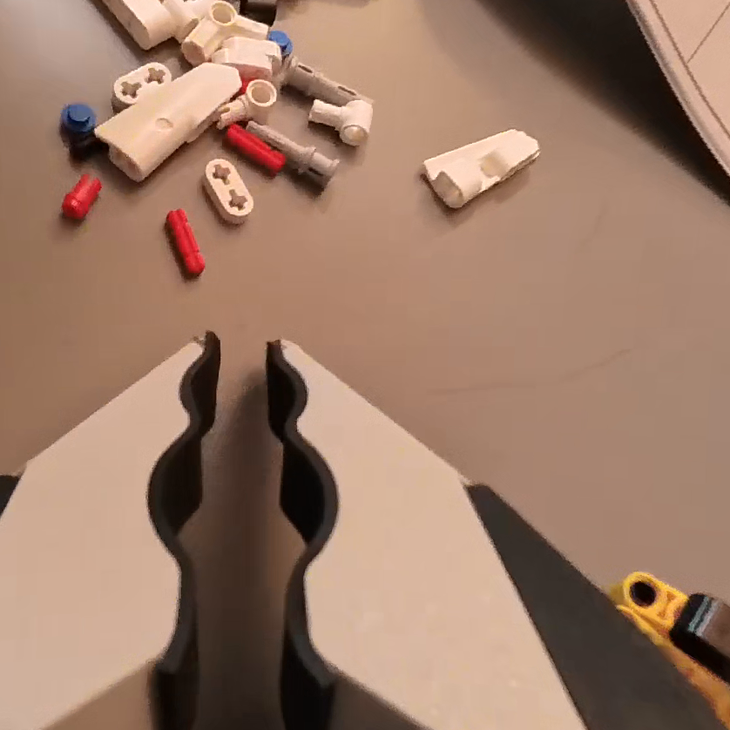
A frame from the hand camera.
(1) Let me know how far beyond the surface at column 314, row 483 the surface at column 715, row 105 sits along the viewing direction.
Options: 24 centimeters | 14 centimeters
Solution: 14 centimeters
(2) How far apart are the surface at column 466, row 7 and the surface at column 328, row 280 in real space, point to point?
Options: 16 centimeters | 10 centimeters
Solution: 10 centimeters
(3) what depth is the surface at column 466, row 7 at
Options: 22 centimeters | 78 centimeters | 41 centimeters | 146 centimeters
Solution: 22 centimeters
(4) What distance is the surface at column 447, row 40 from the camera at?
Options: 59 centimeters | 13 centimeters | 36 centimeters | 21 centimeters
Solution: 21 centimeters
